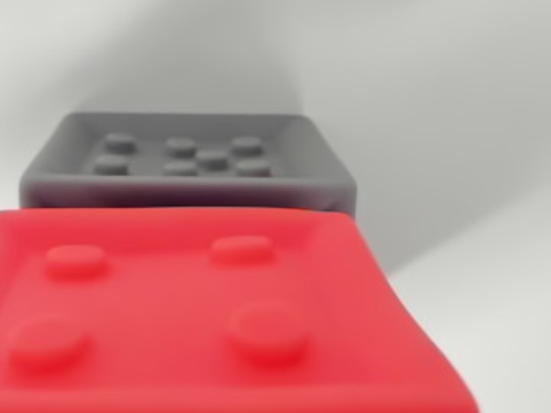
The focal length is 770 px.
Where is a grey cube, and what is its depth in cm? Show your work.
Pixel: (104, 159)
Edges: (36, 158), (342, 164)
Apparent size = √((342 - 36)² + (164 - 158)²) = 306 px
Physical size ≈ 5.2 cm
Distance = focal length × physical size / apparent size = 770 × 5.2 / 306 = 13.1 cm
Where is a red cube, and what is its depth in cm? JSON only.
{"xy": [149, 389], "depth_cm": 6.7}
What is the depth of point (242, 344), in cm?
7.3
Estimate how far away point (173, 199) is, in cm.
12.1
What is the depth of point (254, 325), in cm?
7.4
